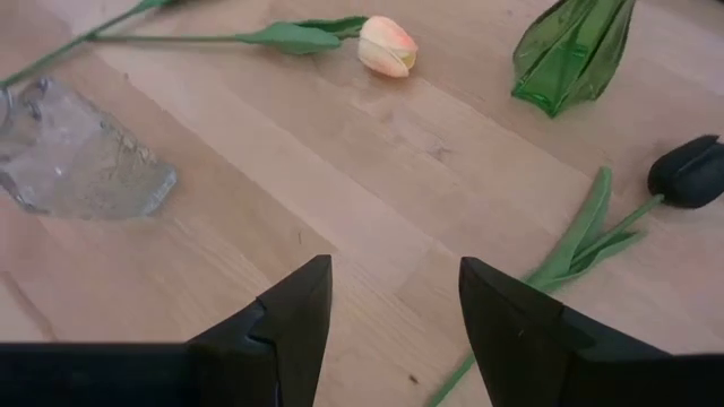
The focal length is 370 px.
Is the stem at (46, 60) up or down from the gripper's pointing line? Up.
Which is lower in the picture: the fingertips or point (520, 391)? Point (520, 391).
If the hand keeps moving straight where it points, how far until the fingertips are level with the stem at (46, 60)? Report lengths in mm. 279 mm.
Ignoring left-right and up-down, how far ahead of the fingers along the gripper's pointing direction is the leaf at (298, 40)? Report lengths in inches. 8.3 in.
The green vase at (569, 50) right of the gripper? Yes.
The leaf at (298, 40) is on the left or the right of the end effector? Left.
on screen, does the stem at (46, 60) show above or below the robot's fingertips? Above.
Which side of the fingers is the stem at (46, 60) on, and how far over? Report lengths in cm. Left by 31.7 cm.
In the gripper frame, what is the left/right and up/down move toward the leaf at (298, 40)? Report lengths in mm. Left by 61 mm; up by 77 mm.
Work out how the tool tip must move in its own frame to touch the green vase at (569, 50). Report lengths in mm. Right by 110 mm; up by 66 mm; forward by 136 mm.
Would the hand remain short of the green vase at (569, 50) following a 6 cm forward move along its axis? Yes.
